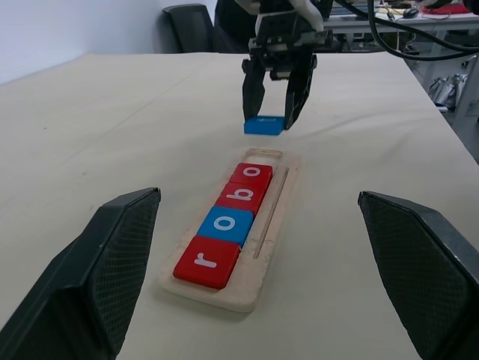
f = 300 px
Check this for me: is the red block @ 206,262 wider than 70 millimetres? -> no
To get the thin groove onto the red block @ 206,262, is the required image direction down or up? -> down
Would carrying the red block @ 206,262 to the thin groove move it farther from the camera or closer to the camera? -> farther
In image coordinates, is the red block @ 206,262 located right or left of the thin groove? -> left
